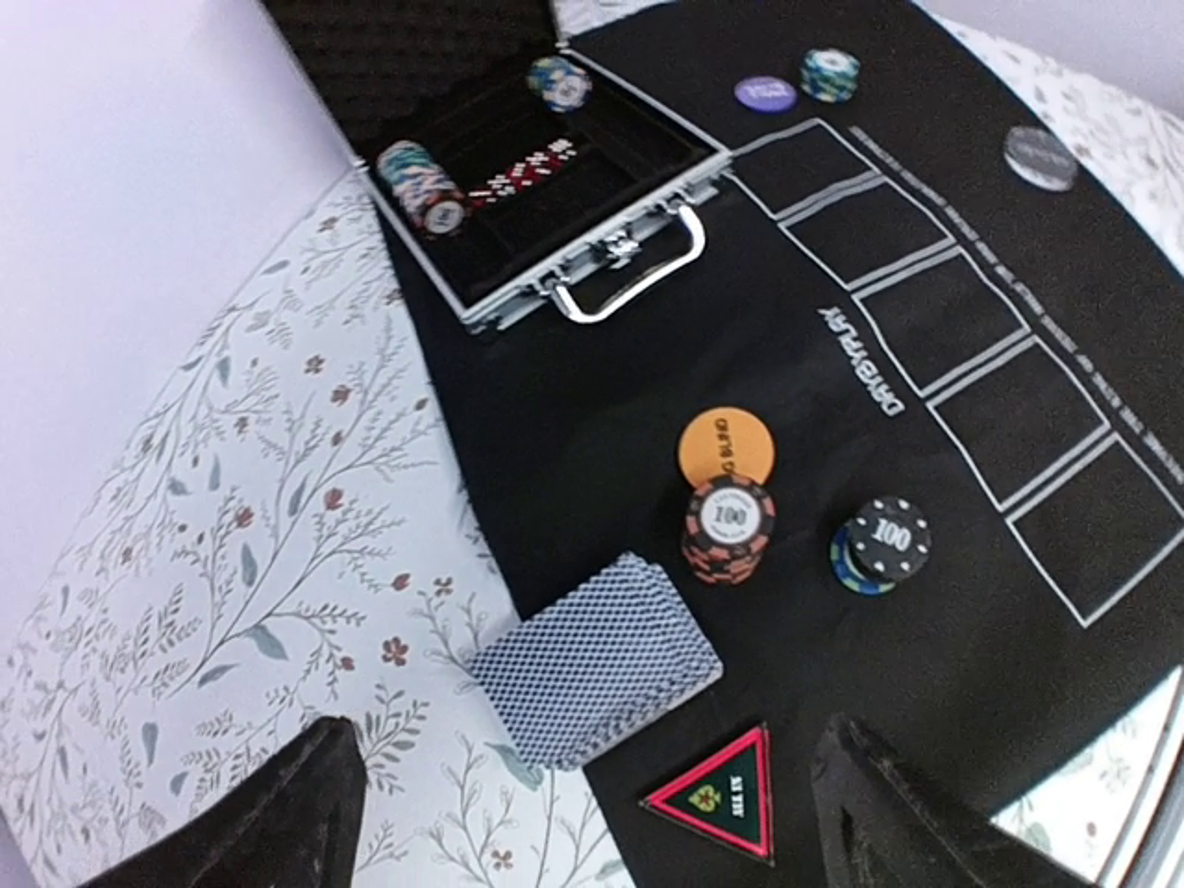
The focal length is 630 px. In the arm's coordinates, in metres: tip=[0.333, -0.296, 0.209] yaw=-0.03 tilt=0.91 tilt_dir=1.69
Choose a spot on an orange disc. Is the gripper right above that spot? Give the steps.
Orange disc: pixel (726, 439)
Where the gripper would land: (671, 730)
Gap right in the image ≈ 0.036 m
Gap up in the image ≈ 0.143 m
Image right, in the arm's axes = (cos(yaw), sin(yaw)) = (cos(-0.03), sin(-0.03)) = (1.000, -0.030)
Image up, in the arm's axes = (-sin(yaw), cos(yaw)) = (0.030, 1.000)
Move = gap right · image right + gap up · image up = 0.036 · (1.000, -0.030) + 0.143 · (0.030, 1.000) = (0.040, 0.142) m
New position = tip + move = (0.333, -0.296) + (0.040, 0.142) = (0.373, -0.154) m
Distance to move = √(0.040² + 0.142²) = 0.148 m
Lined up (within 0.02 m)? 0.148 ≥ 0.02, so no
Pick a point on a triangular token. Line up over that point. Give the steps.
Triangular token: pixel (722, 800)
Where the gripper would land: (671, 730)
Gap right in the image ≈ 0.024 m
Gap up in the image ≈ -0.035 m
Image right, in the arm's axes = (cos(yaw), sin(yaw)) = (cos(-0.03), sin(-0.03)) = (1.000, -0.030)
Image up, in the arm's axes = (-sin(yaw), cos(yaw)) = (0.030, 1.000)
Move = gap right · image right + gap up · image up = 0.024 · (1.000, -0.030) + (-0.035) · (0.030, 1.000) = (0.023, -0.036) m
New position = tip + move = (0.333, -0.296) + (0.023, -0.036) = (0.356, -0.332) m
Distance to move = √(0.023² + (-0.036)²) = 0.043 m
Lined up already (within 0.02 m)? 0.043 ≥ 0.02, so no
